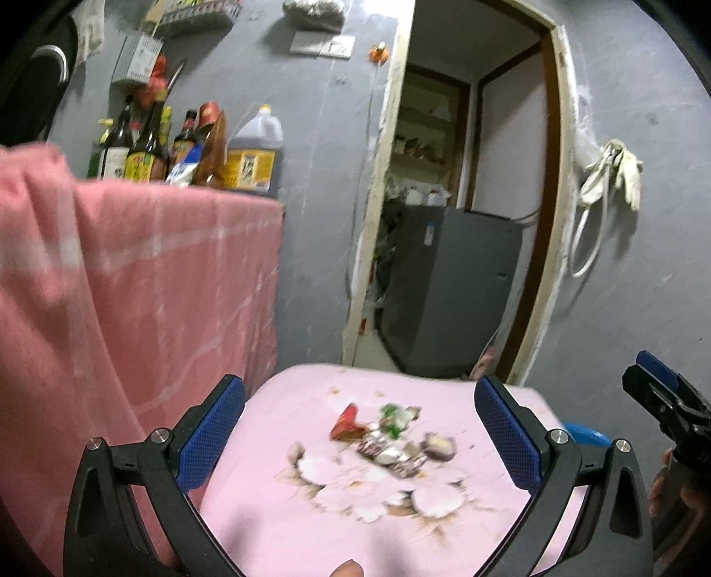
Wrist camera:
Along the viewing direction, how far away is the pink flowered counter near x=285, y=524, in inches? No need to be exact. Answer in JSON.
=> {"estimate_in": 6}
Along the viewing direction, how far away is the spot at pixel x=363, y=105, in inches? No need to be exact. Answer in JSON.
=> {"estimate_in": 23}
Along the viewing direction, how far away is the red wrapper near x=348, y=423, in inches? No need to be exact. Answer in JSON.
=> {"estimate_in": 11}
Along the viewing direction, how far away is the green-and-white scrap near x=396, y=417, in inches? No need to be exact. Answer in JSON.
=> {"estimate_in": 12}
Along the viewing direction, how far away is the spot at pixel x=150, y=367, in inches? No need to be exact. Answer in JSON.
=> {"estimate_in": 5}
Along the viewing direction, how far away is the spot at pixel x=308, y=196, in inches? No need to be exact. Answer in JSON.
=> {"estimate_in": 25}
